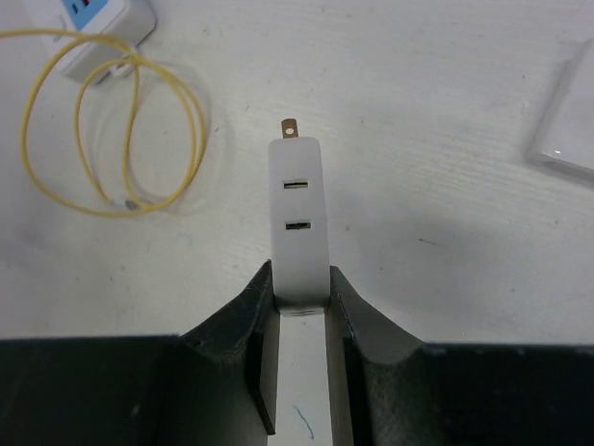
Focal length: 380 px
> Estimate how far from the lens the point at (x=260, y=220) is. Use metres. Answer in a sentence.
Looking through the camera, the point at (x=260, y=220) is about 0.257m away.
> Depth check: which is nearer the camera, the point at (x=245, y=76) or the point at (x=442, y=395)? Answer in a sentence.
The point at (x=245, y=76) and the point at (x=442, y=395) differ in depth, and the closer of them is the point at (x=442, y=395).
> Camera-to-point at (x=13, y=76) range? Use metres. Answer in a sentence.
Looking through the camera, the point at (x=13, y=76) is about 0.339m away.
